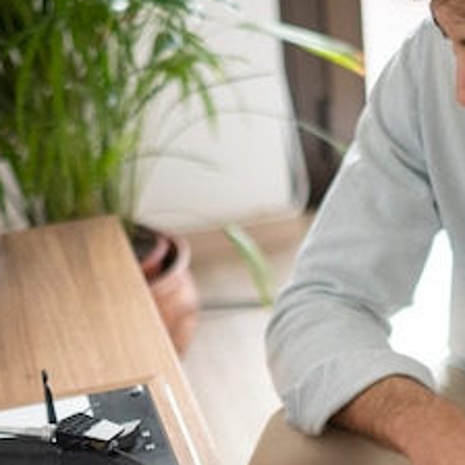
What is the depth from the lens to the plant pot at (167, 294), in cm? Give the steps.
Edge pixels: (130, 222), (184, 353)
Real size across the view ≈ 22.8 cm
Size in the image = √((184 − 130)² + (353 − 222)²) = 142 px
Focal length ≈ 1610 px
Depth = focal length × real size / size in the image = 1610 × 22.8 / 142 = 258.5 cm
